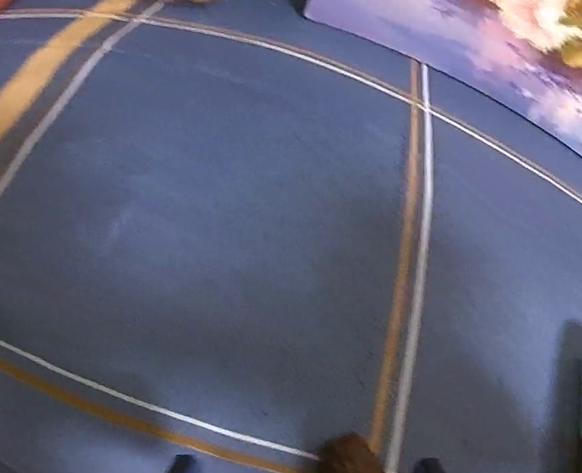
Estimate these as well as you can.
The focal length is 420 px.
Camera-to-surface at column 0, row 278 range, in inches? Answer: 6 inches
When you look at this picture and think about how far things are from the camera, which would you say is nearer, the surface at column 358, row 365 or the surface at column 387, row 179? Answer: the surface at column 358, row 365
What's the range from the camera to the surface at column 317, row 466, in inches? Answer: 5 inches
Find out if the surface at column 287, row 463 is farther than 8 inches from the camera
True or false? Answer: false
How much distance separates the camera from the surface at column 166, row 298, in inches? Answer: 6 inches
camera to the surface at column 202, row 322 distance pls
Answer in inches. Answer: 6 inches
